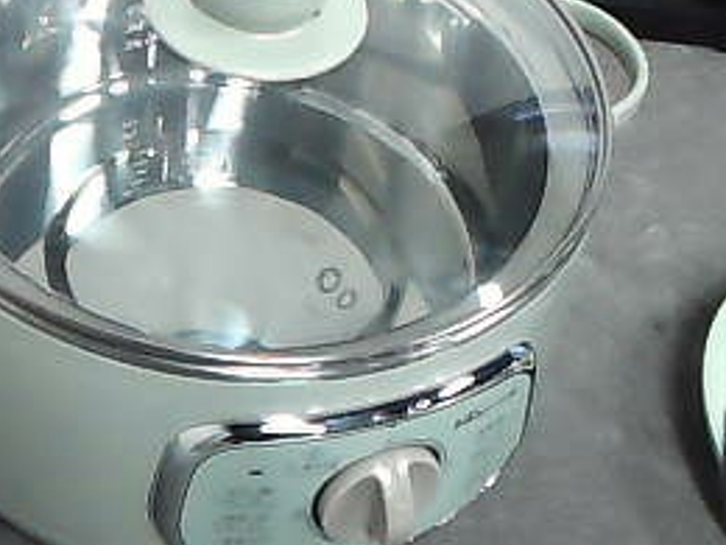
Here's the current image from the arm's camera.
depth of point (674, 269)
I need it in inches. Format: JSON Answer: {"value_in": 23.0}
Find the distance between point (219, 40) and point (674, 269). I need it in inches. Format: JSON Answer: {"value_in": 11.3}
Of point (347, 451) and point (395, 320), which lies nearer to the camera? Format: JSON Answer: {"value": "point (347, 451)"}
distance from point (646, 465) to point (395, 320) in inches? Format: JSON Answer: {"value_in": 4.6}
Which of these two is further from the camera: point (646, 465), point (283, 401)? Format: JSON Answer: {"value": "point (646, 465)"}
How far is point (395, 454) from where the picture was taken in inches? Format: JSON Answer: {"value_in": 14.6}
